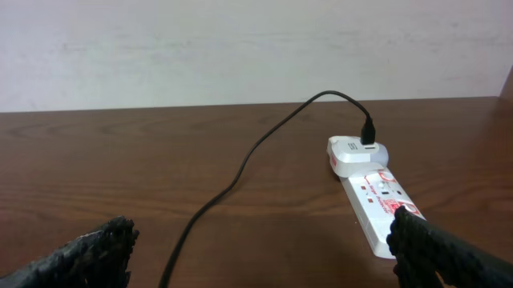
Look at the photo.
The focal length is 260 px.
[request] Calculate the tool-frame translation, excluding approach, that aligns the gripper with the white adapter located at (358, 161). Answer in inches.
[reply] Right 5.1 inches; down 3.4 inches.
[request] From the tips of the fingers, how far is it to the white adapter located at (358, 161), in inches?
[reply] Approximately 10.6 inches.
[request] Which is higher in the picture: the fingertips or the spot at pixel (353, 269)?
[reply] The fingertips.
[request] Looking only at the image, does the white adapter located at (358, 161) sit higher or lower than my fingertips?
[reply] Higher.
